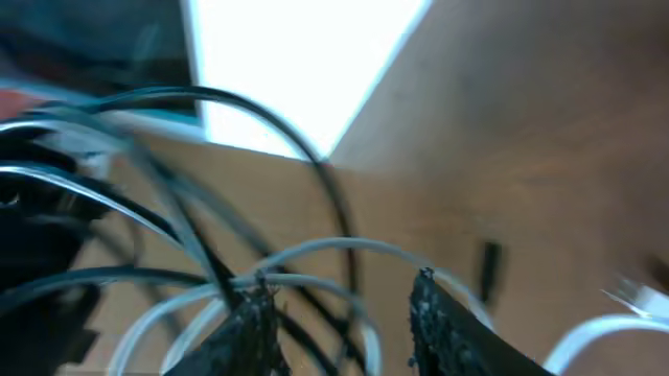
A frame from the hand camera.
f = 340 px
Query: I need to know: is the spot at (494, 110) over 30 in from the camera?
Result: No
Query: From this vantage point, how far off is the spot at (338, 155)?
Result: 34.8 in
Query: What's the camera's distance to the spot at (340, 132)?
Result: 34.2 in
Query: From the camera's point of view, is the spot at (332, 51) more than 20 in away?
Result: Yes
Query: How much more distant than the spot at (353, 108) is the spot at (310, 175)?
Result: 10.8 in
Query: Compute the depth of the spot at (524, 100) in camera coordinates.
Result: 11.1 in
